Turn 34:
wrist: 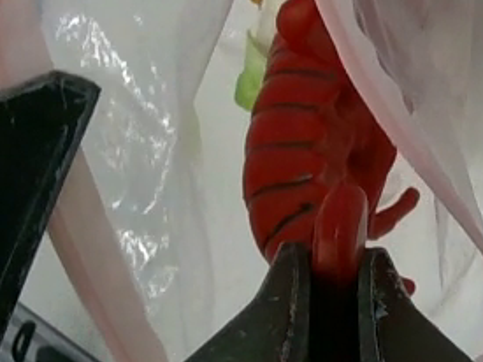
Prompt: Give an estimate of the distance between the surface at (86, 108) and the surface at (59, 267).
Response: About 53.4 cm.

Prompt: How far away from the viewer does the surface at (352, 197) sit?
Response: About 12.9 cm.

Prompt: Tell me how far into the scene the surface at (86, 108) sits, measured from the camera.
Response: About 18.4 cm.

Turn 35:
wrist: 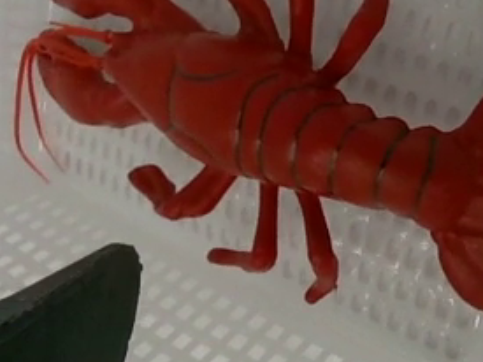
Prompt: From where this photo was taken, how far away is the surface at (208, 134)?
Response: About 25.3 cm.

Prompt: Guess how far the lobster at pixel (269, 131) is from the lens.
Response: About 23.6 cm.

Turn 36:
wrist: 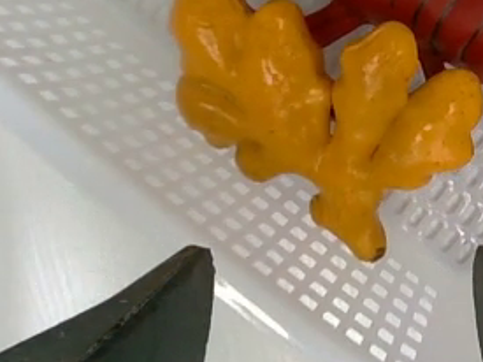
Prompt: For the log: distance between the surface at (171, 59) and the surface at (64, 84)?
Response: About 7.4 cm.

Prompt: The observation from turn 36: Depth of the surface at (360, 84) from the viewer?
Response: About 25.2 cm.

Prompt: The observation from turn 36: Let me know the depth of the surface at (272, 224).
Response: About 28.4 cm.

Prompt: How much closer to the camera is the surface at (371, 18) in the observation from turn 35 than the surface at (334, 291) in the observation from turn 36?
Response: 3.9 cm.

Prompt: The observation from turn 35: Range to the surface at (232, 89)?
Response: About 24.5 cm.

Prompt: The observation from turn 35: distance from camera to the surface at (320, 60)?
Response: About 29.1 cm.

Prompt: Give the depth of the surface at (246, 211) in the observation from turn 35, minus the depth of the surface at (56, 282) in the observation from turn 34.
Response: -35.5 cm.

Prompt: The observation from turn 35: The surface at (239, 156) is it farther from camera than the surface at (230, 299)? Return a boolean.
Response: False

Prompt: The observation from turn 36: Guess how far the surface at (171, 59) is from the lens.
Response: About 34.5 cm.

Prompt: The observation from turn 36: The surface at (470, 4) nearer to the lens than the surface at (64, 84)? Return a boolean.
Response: True

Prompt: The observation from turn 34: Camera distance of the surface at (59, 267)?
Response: About 69.1 cm.

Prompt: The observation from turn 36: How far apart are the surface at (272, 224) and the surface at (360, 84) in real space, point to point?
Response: About 6.9 cm.

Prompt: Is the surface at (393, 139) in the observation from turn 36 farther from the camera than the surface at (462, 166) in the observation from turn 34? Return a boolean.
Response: False

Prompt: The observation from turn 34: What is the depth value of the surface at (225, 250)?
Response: About 50.7 cm.

